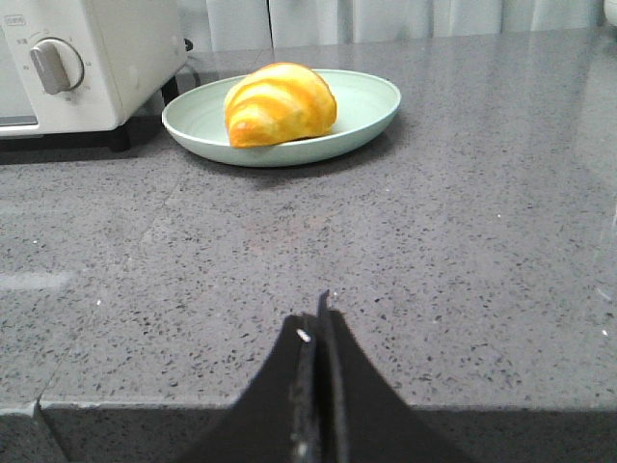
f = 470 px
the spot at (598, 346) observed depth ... 7.5in
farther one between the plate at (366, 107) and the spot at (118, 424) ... the plate at (366, 107)
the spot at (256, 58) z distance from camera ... 26.2in
